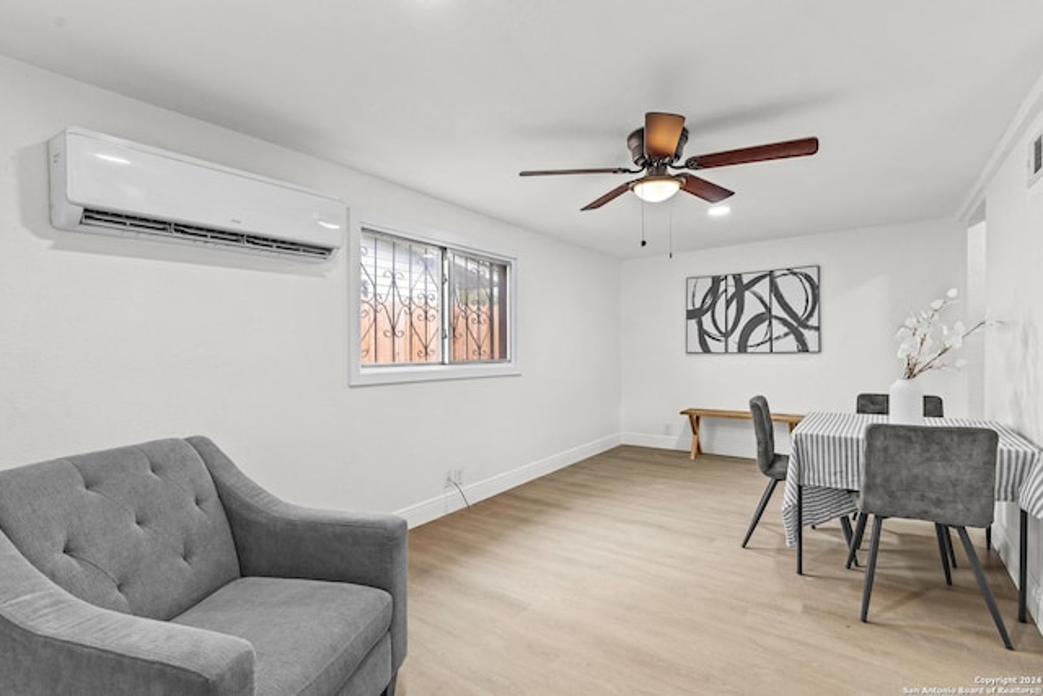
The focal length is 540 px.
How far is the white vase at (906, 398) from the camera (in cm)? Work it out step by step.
Endpoints: (906, 378), (906, 424)
True size: about 24.5 cm
Apparent size = 424 - 378 = 46 px
Distance from the camera = focal length * true size / apparent size = 540 * 24.5 / 46 = 287.6 cm
